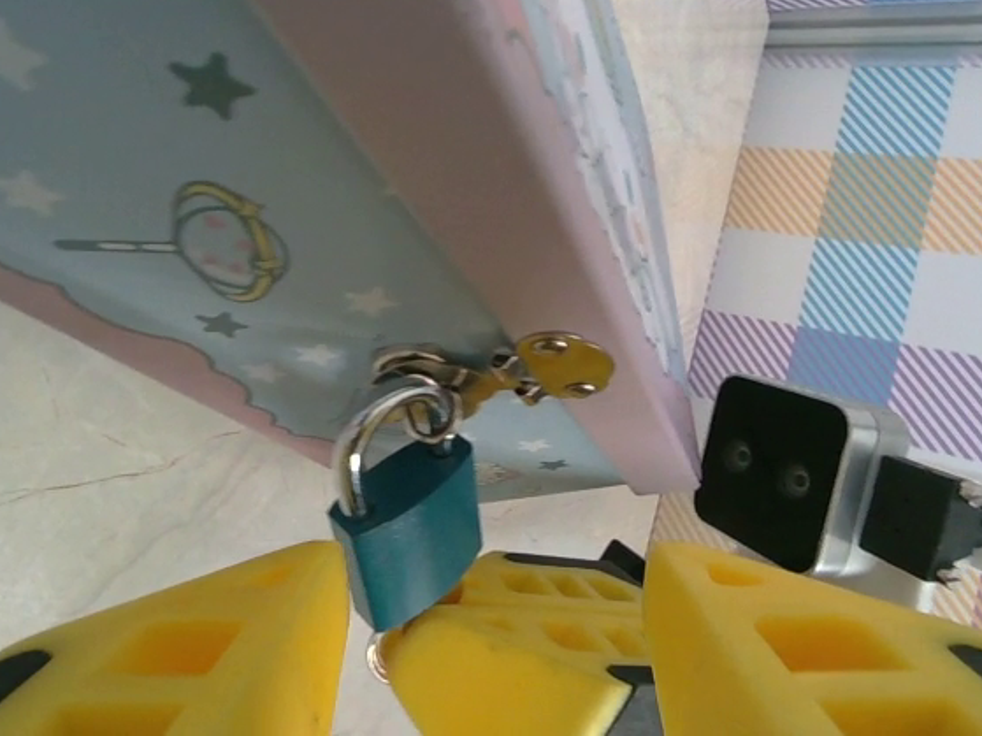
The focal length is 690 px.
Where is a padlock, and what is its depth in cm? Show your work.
Position in the image: (404, 517)
Edges: (378, 397), (431, 605)
Apparent size = sqrt((431 - 378)^2 + (605 - 397)^2) = 215 px
Actual size ≈ 3.6 cm
Distance = focal length * actual size / apparent size = 690 * 3.6 / 215 = 11.6 cm
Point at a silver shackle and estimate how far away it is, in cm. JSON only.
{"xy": [413, 389], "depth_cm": 11.0}
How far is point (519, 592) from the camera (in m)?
0.137
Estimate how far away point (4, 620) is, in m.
0.147
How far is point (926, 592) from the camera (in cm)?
15.0
